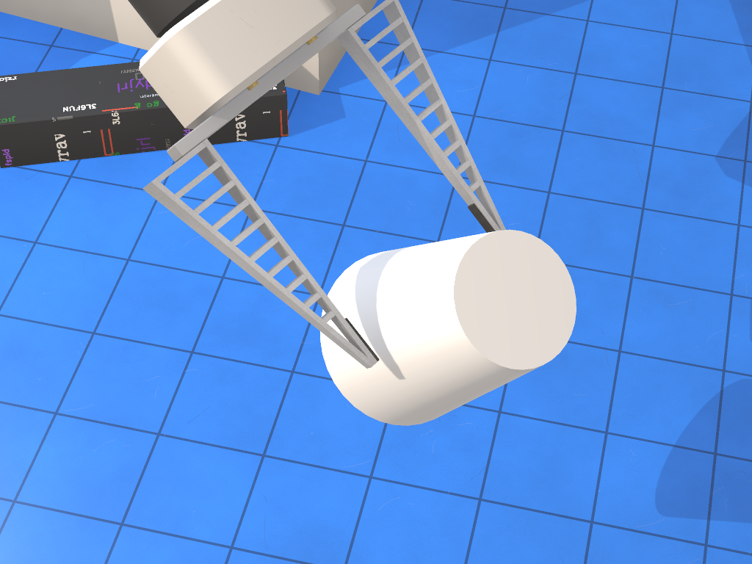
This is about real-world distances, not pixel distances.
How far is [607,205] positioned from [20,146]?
1.216 feet

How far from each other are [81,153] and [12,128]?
48 mm

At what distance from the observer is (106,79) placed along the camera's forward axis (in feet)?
3.162

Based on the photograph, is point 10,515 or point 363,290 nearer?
point 363,290

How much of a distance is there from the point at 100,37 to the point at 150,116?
0.422ft

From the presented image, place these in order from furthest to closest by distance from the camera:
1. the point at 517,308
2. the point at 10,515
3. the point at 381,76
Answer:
1. the point at 10,515
2. the point at 381,76
3. the point at 517,308

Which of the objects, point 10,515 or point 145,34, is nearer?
point 10,515

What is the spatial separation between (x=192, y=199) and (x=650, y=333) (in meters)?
0.294

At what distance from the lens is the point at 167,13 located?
23.36 inches

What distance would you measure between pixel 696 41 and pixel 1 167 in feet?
1.582

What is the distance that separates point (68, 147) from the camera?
0.958 meters

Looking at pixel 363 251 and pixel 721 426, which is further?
pixel 363 251

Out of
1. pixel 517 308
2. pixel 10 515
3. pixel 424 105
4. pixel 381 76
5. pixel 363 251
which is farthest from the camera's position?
pixel 424 105

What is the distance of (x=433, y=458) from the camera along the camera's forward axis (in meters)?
0.816

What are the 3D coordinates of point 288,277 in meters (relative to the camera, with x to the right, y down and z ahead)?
(-0.052, -0.003, 0.903)

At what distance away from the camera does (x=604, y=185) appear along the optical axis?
95.9 cm

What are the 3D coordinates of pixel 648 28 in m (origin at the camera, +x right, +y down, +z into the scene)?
(0.193, -0.179, 1.066)

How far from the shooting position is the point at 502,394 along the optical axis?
2.774ft

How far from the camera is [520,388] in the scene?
0.849 metres

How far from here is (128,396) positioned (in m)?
0.841

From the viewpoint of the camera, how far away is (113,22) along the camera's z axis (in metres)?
1.035

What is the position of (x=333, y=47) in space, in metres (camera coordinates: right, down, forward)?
(-0.028, -0.158, 1.015)

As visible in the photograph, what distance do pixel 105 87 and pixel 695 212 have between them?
380 millimetres
